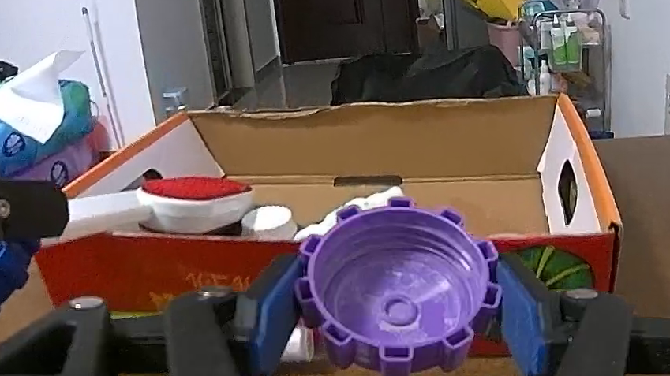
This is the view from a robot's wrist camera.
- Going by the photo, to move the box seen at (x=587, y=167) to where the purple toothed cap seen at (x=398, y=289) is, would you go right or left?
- Left
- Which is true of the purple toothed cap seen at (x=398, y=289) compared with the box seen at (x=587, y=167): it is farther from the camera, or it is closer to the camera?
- Closer
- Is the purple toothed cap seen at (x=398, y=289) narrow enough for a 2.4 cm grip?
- No
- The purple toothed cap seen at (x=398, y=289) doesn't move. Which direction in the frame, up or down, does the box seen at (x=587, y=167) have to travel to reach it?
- Down
